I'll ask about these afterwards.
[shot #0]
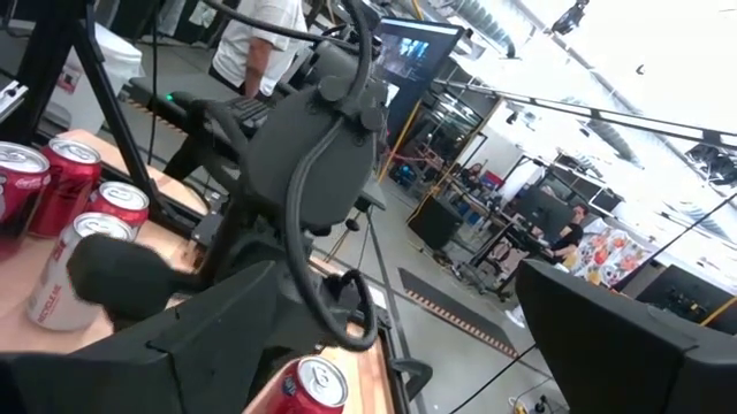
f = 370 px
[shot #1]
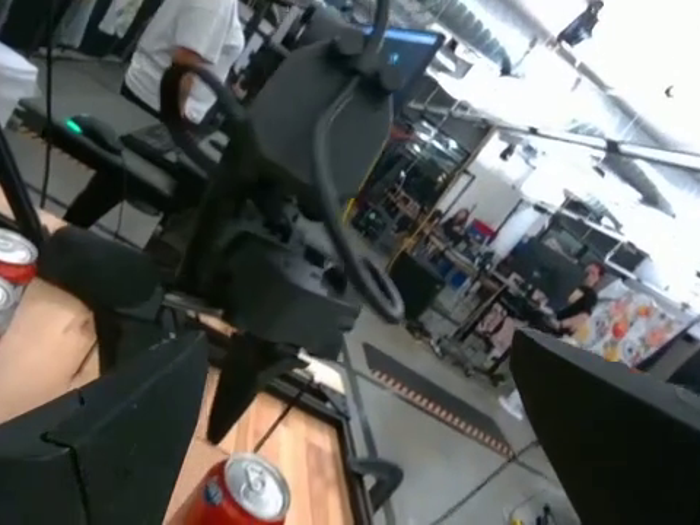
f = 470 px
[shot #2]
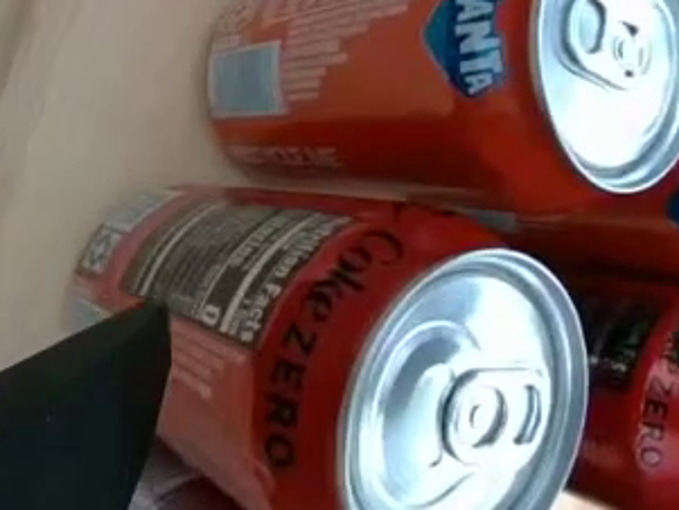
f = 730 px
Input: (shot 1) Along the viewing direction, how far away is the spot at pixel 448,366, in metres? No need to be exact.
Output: Estimated at 4.5 meters.
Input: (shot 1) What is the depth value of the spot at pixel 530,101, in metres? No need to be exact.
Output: Its depth is about 4.8 meters.
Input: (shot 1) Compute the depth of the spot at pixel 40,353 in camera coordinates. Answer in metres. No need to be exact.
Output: I'd estimate 0.5 meters.
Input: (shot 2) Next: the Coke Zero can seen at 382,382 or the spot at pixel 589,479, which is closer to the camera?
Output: Looks like the Coke Zero can seen at 382,382.
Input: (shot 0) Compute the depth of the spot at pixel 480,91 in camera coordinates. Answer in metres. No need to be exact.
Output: 5.1 meters from the camera.
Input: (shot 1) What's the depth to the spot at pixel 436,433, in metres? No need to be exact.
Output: About 3.1 meters.
